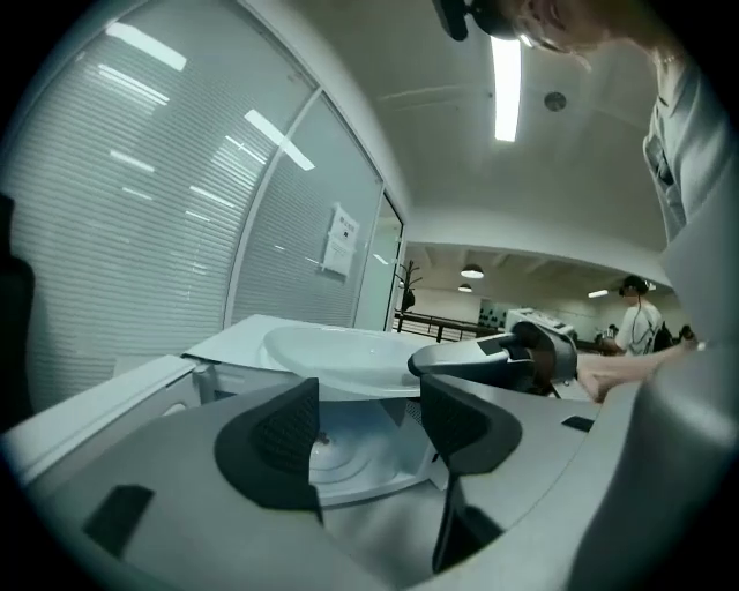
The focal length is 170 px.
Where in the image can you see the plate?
(334,353)

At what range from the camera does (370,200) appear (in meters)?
1.476

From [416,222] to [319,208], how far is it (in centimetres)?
186.0

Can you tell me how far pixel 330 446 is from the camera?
0.876 feet

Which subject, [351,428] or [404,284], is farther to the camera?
[404,284]

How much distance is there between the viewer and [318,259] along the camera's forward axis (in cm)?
105.6

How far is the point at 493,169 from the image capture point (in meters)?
1.975

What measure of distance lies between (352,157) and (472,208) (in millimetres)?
1890

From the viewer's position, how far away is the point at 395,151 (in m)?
1.779

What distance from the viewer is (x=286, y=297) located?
0.892 meters

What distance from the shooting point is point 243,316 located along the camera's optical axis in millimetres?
678

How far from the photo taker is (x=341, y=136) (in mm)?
1003

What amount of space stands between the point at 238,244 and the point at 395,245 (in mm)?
1943

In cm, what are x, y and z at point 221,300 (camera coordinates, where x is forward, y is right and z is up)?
(58.2, -60.7, -2.9)

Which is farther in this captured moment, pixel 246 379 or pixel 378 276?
pixel 378 276

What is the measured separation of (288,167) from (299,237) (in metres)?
0.377

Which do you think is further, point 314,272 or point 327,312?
point 327,312

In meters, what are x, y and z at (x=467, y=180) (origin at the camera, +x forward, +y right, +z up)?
(2.229, 1.482, 1.750)
